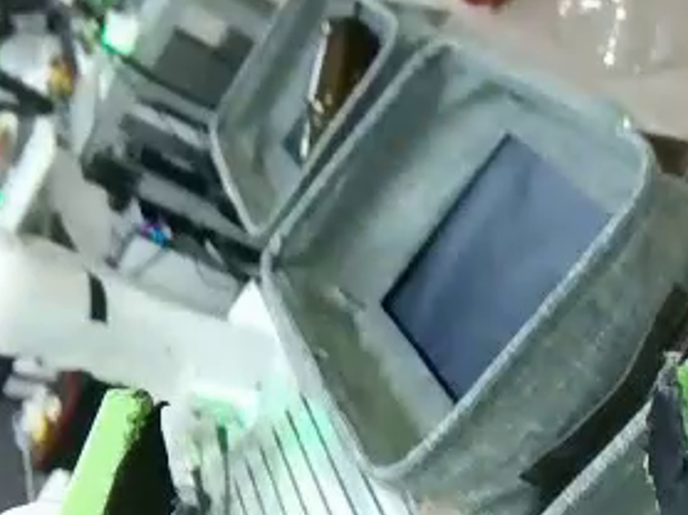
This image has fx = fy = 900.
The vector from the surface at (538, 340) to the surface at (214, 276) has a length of 97.2 inches.
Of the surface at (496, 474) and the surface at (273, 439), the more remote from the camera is the surface at (273, 439).
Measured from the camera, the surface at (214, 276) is 111.6 inches away.
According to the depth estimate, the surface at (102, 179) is 95.1 inches from the camera.
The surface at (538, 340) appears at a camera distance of 16.5 inches.
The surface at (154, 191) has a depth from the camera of 96.2 inches.
